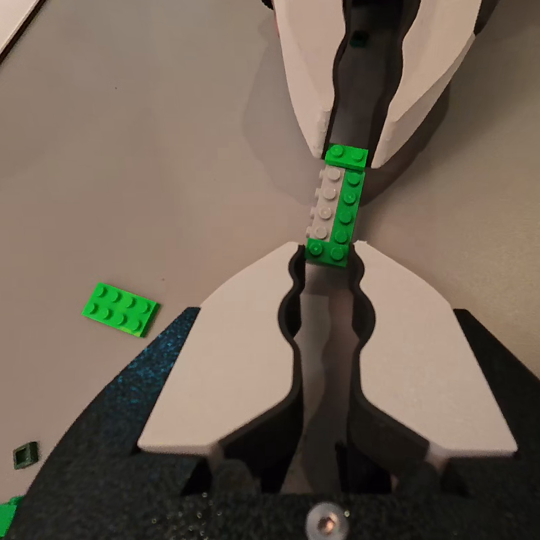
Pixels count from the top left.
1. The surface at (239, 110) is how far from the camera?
approx. 7.7 in
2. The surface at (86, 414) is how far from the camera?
approx. 2.9 in
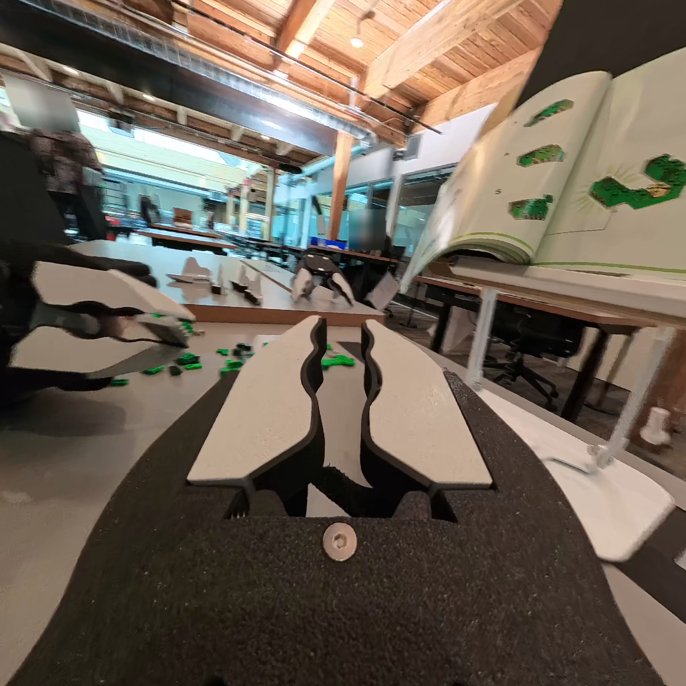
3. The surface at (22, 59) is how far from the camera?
approx. 174.9 in
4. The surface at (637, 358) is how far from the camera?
approx. 106.0 in
